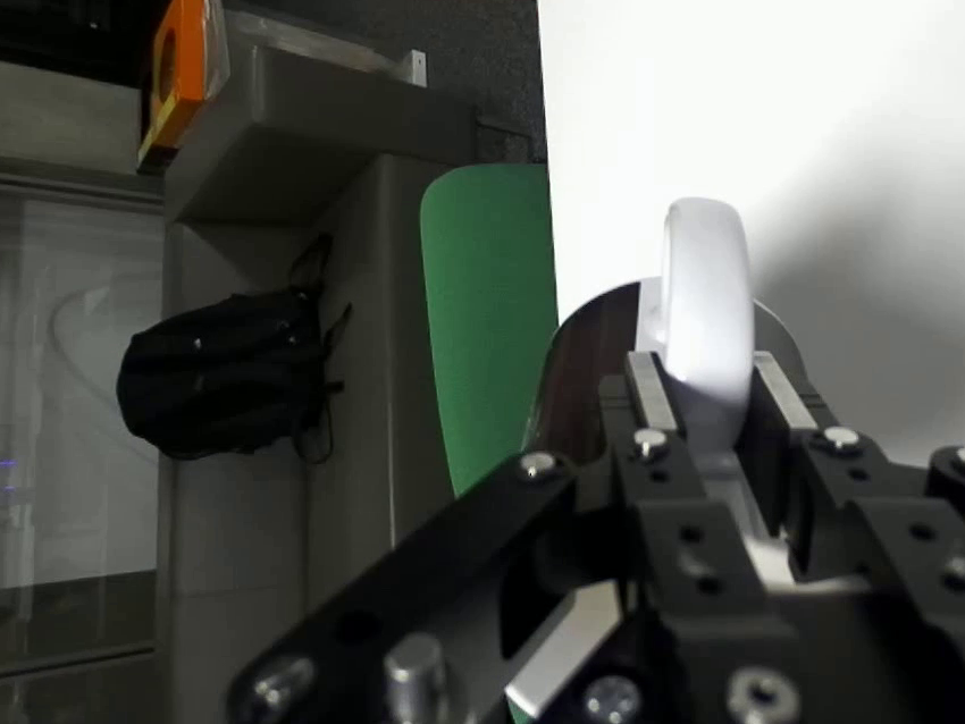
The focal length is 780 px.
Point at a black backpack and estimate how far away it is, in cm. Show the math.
Position in the image: (223, 387)
Edge pixels: (129, 345), (331, 349)
Apparent size = sqrt((331 - 129)**2 + (349 - 345)**2) = 202 px
Real size ~ 47.0 cm
Depth = focal length * real size / apparent size = 780 * 47.0 / 202 = 181.5 cm
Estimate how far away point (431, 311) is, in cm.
64.8
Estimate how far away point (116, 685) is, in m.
2.051
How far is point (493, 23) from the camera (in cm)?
201.2
